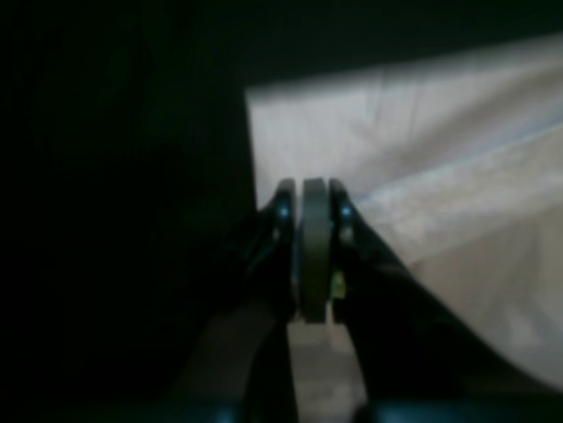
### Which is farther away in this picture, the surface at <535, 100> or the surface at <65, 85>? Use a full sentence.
Out of the surface at <535, 100> and the surface at <65, 85>, the one further from the camera is the surface at <65, 85>.

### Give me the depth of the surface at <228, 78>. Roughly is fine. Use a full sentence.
From the lens, the surface at <228, 78> is about 0.16 metres away.

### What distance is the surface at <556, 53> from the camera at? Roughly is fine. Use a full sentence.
The surface at <556, 53> appears at a camera distance of 0.13 metres.

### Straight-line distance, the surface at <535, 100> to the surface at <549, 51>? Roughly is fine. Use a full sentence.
The surface at <549, 51> lies at a distance from the surface at <535, 100> of about 0.02 metres.

